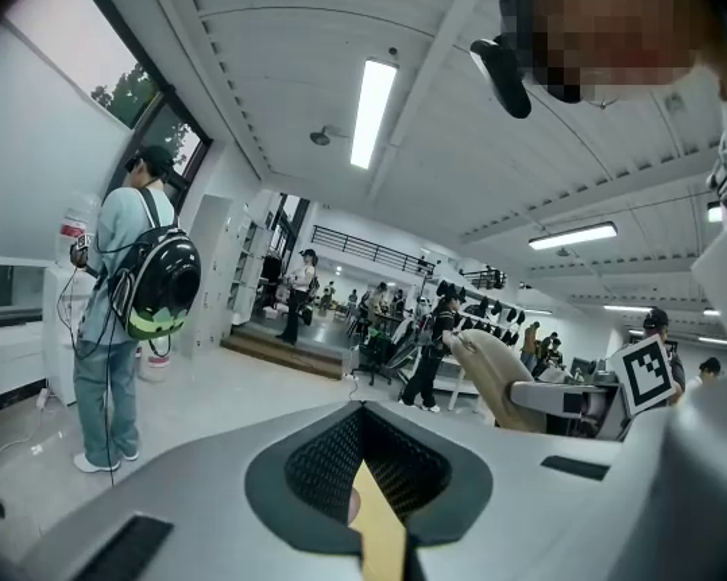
For this image, determine the depth of the case located at column 487, row 375. Use m. Digits only.
0.19
Please report the distance between the lens and pixel column 486, row 376. Use m. Digits only.
0.19
which is deeper pixel column 229, row 368 or pixel column 266, row 337
pixel column 266, row 337
Between pixel column 298, row 386 and pixel column 463, row 233, which is further from where the shot was taken?
pixel column 463, row 233
Can you tell me whether pixel column 412, row 134 or pixel column 260, row 263 is closer to the camera?
pixel column 412, row 134
need distance pixel column 298, row 386 to pixel column 260, row 263
Use m. Digits only.
1.93
